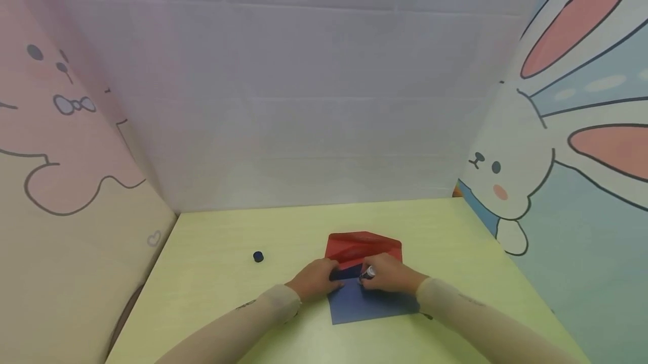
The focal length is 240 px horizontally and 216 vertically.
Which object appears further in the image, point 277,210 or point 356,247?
point 277,210

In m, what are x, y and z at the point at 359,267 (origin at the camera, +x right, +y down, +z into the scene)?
(0.086, 0.244, 0.617)

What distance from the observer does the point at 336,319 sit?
56.2cm

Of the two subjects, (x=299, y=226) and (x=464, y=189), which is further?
(x=464, y=189)

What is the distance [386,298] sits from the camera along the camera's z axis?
0.596m

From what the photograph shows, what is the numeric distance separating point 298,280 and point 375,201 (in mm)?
424

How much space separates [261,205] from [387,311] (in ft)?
1.566

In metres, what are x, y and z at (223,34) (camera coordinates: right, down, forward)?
(-0.226, -0.361, 0.533)

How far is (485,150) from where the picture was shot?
0.724m

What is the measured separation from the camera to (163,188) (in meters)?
0.739

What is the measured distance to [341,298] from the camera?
1.960ft

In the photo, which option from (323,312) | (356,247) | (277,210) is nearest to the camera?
(323,312)

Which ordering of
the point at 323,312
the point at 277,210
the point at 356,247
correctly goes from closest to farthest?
1. the point at 323,312
2. the point at 356,247
3. the point at 277,210

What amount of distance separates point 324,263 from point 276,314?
7.00 inches

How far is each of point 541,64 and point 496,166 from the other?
0.279 meters

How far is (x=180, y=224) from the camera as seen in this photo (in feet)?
2.479

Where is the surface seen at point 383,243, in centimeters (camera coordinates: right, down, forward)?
(16.6, 19.9, 69.8)

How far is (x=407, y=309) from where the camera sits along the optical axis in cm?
57.6

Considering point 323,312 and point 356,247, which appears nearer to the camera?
point 323,312

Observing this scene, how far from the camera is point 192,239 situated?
0.692m

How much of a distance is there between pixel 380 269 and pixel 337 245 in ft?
0.536

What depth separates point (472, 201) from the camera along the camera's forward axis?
2.645 ft

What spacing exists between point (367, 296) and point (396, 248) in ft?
0.557
